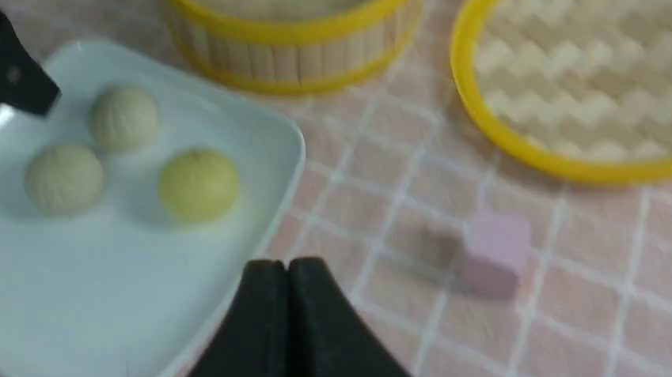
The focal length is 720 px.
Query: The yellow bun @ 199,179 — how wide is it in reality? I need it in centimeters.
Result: 5.3 centimeters
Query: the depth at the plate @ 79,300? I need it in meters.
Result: 0.464 meters
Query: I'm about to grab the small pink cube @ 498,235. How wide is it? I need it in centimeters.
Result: 3.5 centimeters
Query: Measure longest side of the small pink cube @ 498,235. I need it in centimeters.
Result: 5.1 centimeters
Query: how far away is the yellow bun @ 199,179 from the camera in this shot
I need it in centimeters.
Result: 46.6 centimeters
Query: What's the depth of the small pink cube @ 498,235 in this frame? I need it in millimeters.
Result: 431 millimeters
